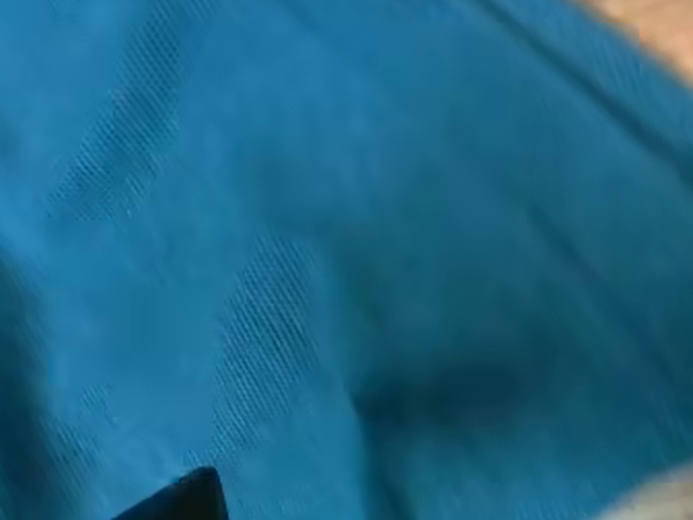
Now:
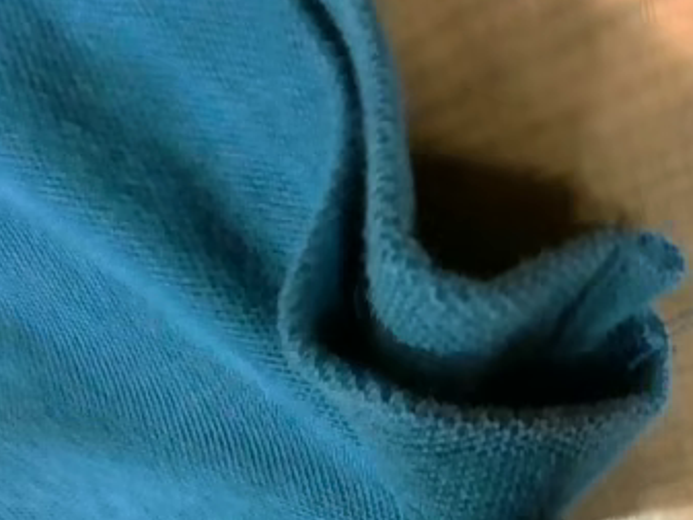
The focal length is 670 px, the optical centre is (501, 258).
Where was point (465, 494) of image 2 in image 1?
moved
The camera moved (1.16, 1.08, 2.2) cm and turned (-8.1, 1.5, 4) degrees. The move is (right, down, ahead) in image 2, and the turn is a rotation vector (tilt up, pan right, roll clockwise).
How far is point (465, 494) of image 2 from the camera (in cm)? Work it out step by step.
Same point in image 1: it moved, so can't triangulate
Depth by eye ≈ 7.0 cm
